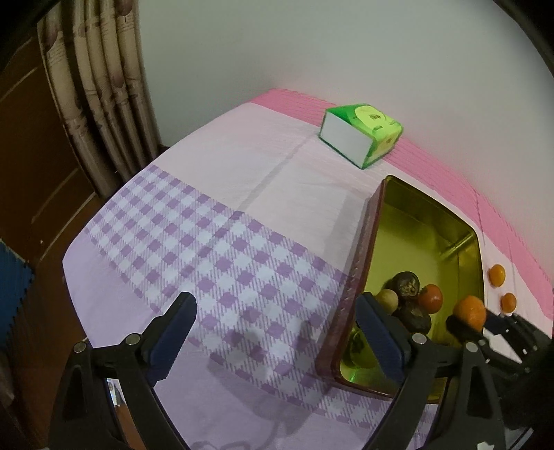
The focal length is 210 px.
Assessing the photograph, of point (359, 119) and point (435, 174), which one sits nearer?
point (359, 119)

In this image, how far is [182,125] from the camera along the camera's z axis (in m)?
0.763

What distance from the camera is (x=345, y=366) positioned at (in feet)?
0.522

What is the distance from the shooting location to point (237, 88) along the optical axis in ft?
1.702

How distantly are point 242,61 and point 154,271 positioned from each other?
0.575 metres

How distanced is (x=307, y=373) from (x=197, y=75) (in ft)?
2.643

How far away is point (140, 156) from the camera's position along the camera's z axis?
85.1 centimetres

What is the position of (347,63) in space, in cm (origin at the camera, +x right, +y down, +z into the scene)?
(15.7, -37.7, 33.6)

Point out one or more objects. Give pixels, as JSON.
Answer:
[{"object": "curtain", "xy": [100, 86]}, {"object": "tray", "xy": [360, 262]}]

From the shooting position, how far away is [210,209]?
232mm

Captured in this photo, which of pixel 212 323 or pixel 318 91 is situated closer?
pixel 212 323

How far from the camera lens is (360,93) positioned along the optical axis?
0.379 m

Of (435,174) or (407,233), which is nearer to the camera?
(407,233)

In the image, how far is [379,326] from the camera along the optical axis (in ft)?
0.258

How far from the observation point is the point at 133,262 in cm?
18.9

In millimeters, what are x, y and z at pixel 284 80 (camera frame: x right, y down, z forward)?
(22, -396, 442)

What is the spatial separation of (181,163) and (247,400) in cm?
29.3

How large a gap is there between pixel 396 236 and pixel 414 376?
22.5cm
